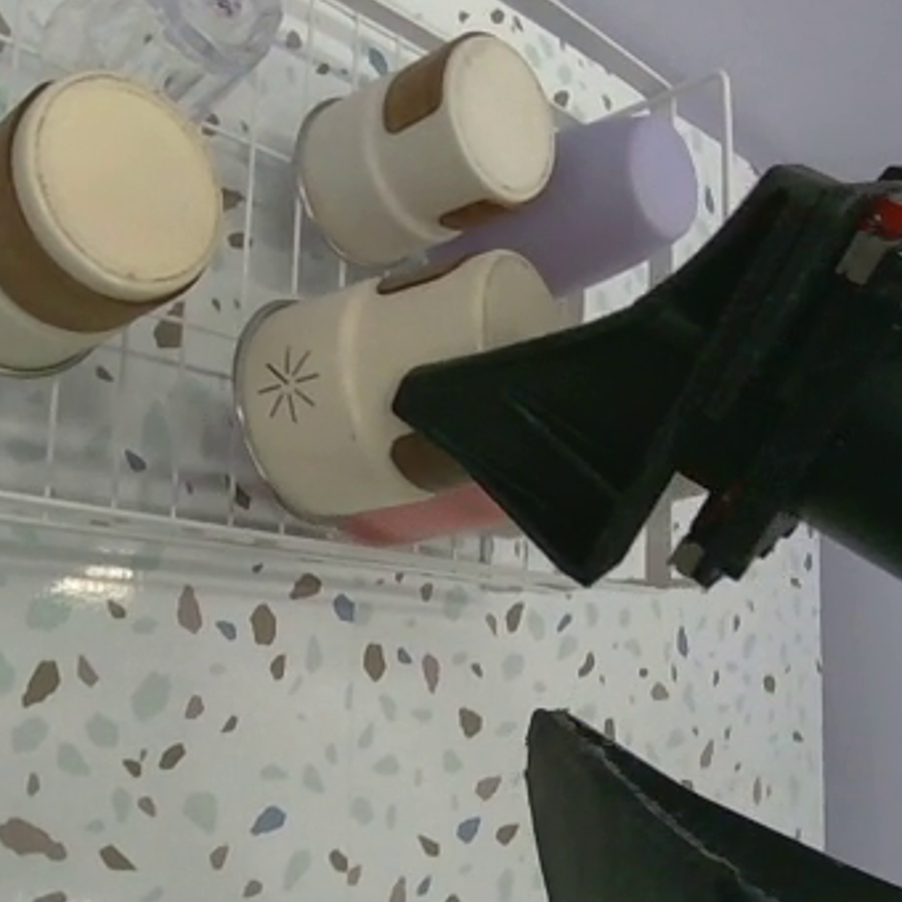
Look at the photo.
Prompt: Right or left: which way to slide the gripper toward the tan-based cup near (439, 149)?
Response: Right, judging by the image.

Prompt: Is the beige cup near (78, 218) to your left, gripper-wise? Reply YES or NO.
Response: YES.

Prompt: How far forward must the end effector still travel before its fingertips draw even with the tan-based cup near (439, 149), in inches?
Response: The tan-based cup near (439, 149): 11.7 inches.

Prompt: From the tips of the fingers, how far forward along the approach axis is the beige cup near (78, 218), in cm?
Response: Roughly 17.5 centimeters ahead of the tips.

